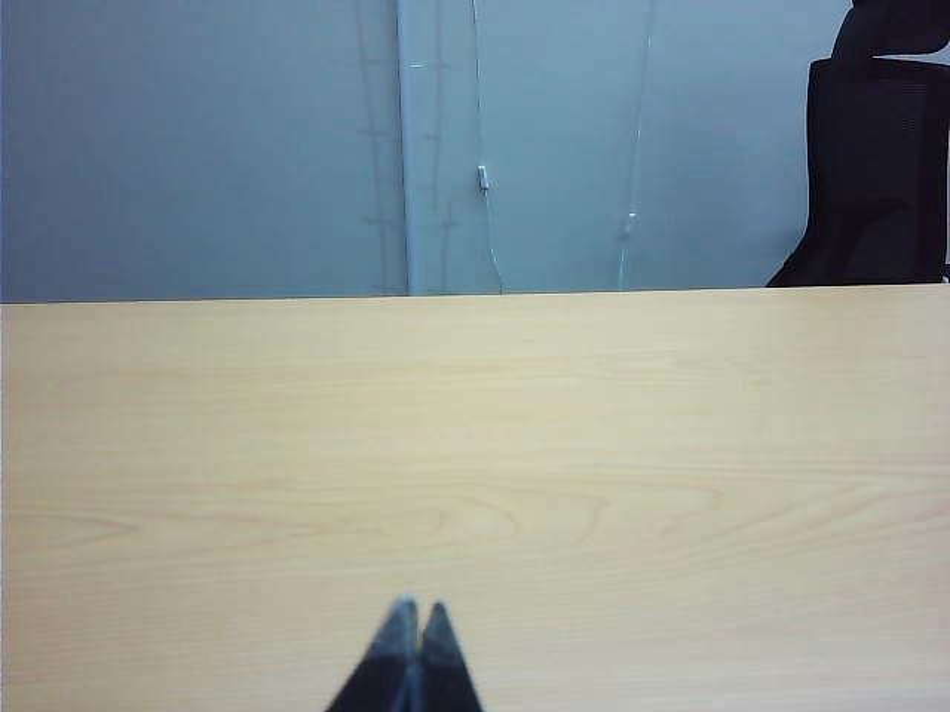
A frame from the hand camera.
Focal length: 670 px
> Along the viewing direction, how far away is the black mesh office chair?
136.1 centimetres
